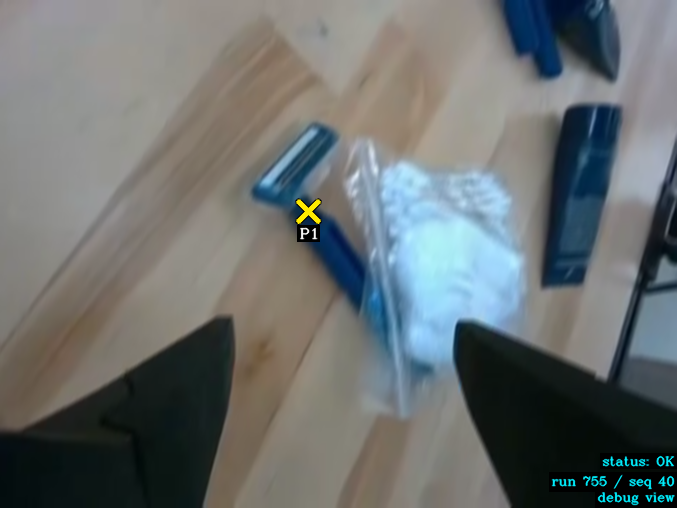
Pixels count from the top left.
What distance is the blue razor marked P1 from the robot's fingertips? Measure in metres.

0.062

